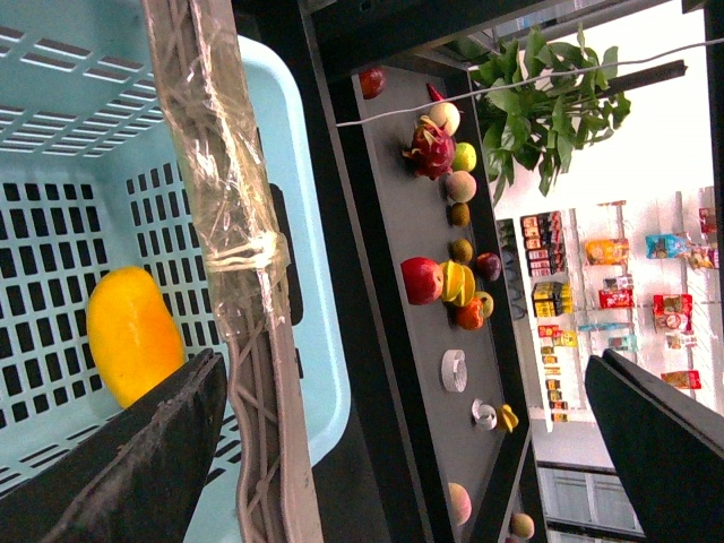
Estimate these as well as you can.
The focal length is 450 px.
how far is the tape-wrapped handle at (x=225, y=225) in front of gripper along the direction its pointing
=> 1.6 cm
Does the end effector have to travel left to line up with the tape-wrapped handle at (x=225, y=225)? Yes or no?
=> yes
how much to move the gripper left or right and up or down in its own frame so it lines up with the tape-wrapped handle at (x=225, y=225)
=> left by 3.9 cm, up by 2.9 cm
